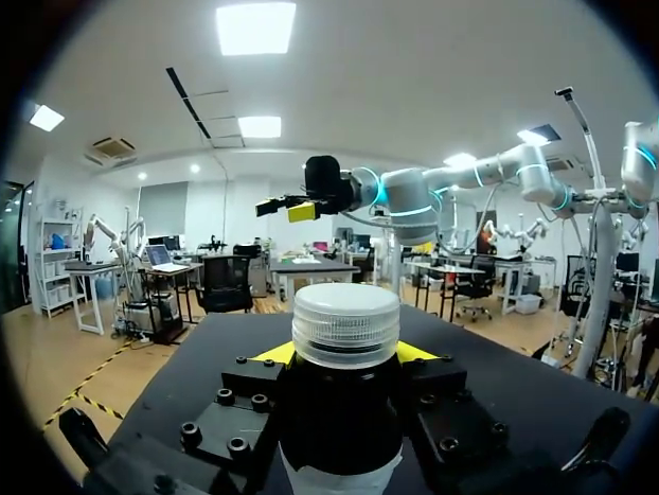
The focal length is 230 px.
**Question:** distance camera pixel x=200, y=229
Tell me briefly.
**Answer:** Depth: 3.49 metres.

**Question:** distance camera pixel x=202, y=164
Tell me briefly.
**Answer:** Depth: 2.86 metres.

**Question:** distance camera the bottle at x=344, y=417
Tell me briefly.
**Answer:** Depth: 0.07 metres.

**Question:** distance camera pixel x=319, y=190
Tell me briefly.
**Answer:** Depth: 0.38 metres.

**Question:** distance camera pixel x=476, y=146
Tell me briefly.
**Answer:** Depth: 2.44 metres.

**Question:** distance camera pixel x=172, y=136
Tell me briefly.
**Answer:** Depth: 2.00 metres.

